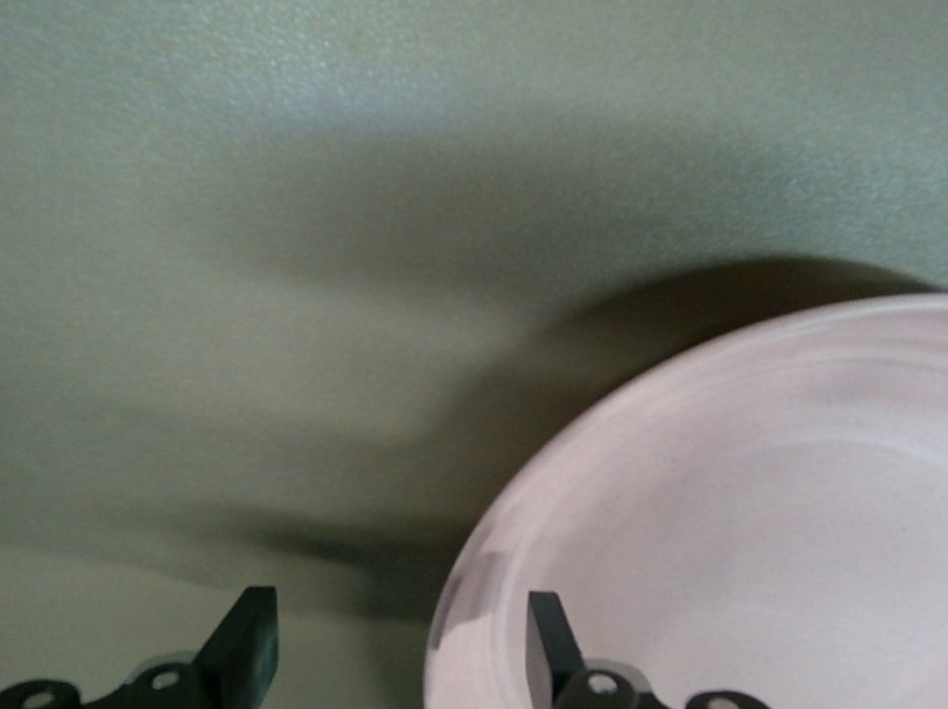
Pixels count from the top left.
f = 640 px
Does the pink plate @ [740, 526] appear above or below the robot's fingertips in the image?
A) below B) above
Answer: B
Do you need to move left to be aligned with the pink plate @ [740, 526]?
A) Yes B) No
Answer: B
